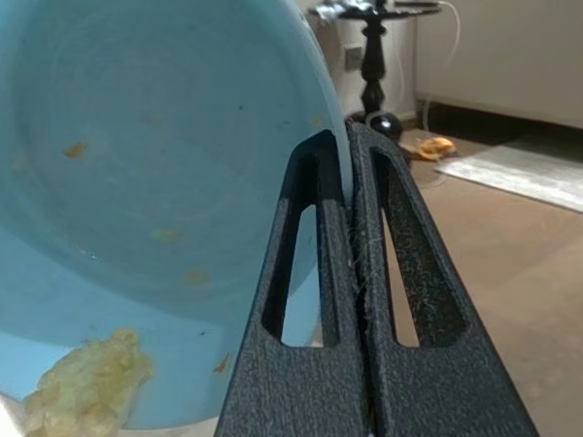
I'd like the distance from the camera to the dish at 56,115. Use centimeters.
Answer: About 17.2 cm.
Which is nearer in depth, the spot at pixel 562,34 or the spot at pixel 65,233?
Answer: The spot at pixel 65,233.
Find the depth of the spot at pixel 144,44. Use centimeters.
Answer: About 15.9 cm.
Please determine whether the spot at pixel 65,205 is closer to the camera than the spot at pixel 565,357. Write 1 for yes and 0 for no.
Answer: 1
